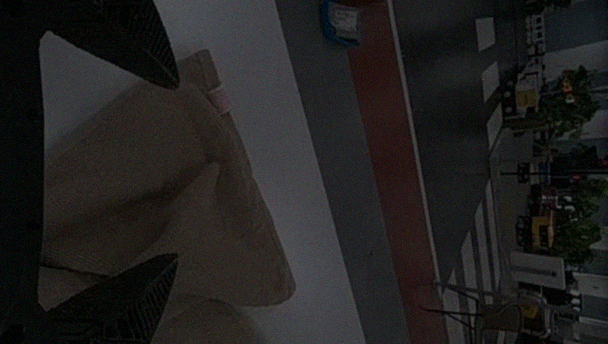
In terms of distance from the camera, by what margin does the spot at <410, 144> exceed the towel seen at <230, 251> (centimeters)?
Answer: That's about 256.7cm.
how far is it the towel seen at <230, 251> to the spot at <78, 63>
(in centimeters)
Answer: Straight line: 23.1cm.
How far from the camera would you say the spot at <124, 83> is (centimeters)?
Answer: Estimated at 30.6cm.
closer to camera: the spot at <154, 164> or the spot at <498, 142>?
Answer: That's the spot at <154, 164>.
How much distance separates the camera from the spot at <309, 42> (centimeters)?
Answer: Looks like 177.4cm.
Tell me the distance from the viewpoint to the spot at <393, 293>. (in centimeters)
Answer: I'd estimate 253.6cm.
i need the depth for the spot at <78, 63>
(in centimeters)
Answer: 27.8cm, roughly.
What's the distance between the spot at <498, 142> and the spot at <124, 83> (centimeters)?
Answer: Estimated: 766.3cm.
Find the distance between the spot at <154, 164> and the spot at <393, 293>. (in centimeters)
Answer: That's roughly 261.4cm.
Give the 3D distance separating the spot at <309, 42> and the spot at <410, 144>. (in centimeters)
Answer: About 156.9cm apart.
